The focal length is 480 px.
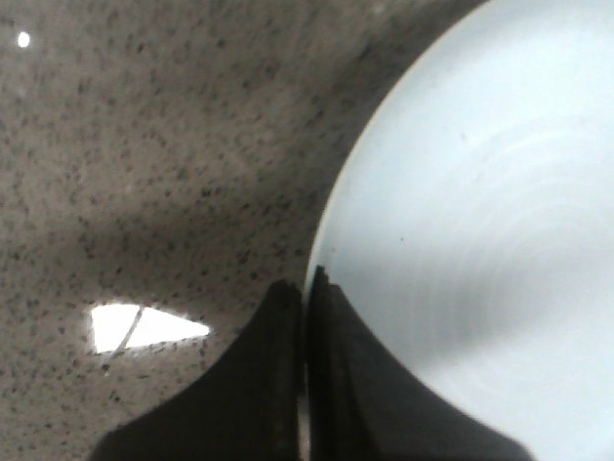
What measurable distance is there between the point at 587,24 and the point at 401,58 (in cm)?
5.5

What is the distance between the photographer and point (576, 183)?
153 mm

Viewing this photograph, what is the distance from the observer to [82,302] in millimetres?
160

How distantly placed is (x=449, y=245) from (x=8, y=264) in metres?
0.141

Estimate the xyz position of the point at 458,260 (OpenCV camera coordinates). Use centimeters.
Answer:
(4.8, 0.9, 15.1)

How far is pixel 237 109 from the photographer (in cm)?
15.8

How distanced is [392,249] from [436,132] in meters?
0.037

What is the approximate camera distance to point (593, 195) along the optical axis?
0.155m

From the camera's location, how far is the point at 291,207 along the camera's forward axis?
0.537ft

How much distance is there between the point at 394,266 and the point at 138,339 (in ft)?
0.289

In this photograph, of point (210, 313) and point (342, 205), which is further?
point (210, 313)

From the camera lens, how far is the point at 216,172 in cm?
16.0

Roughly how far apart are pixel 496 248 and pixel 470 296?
0.057ft

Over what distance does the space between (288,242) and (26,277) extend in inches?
3.36

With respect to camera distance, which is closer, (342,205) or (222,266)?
(342,205)

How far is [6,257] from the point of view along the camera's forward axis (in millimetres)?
156

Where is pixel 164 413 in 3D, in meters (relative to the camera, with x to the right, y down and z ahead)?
(-0.019, 0.025, 0.066)

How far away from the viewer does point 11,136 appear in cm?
15.3

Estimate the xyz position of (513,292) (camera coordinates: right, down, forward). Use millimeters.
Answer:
(67, 20, 158)

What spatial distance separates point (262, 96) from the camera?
0.520ft

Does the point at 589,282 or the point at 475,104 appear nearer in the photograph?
the point at 475,104
